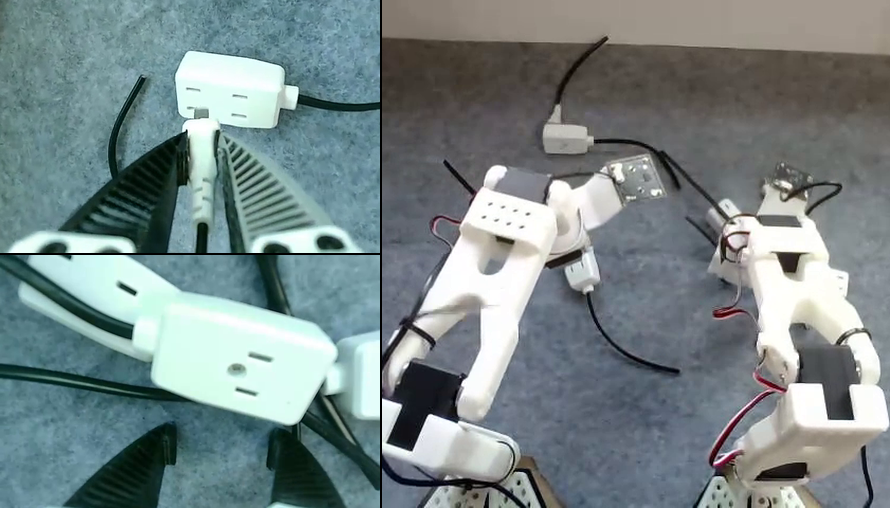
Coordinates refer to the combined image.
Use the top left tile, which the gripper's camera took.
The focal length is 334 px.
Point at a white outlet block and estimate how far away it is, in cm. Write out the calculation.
Location: (230, 92)
Endpoints: (174, 82), (297, 100)
Apparent span = √((297 - 174)² + (100 - 82)²) = 124 px
True span ≈ 5.4 cm
Distance from the camera = focal length × true span / apparent span = 334 × 5.4 / 124 = 14.5 cm
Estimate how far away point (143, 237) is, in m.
0.080
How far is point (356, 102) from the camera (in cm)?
16.4
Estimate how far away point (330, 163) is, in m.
0.175
